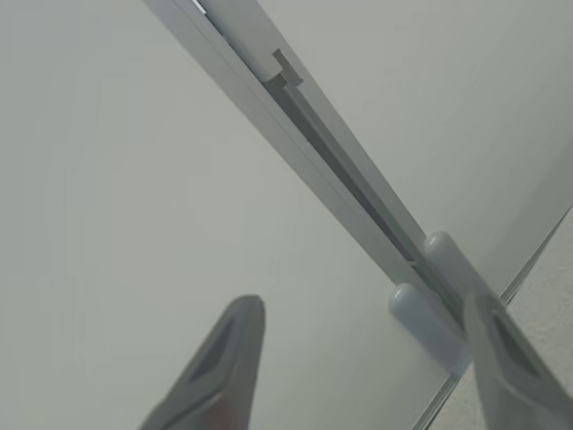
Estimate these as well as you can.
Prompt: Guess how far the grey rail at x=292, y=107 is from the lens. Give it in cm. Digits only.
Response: 45.8

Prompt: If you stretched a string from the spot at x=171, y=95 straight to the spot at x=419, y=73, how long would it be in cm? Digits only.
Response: 24.8

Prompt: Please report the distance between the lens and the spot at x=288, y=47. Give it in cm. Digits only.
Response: 44.6

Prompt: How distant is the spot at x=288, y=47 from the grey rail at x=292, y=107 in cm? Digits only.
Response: 5.0

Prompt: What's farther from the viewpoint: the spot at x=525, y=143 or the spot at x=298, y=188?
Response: spot at x=525, y=143

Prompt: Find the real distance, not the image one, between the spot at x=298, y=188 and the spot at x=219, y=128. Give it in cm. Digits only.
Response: 8.9

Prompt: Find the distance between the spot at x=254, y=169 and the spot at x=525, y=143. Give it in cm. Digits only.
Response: 35.7

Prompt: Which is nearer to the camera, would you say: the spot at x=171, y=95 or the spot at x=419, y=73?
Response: spot at x=171, y=95

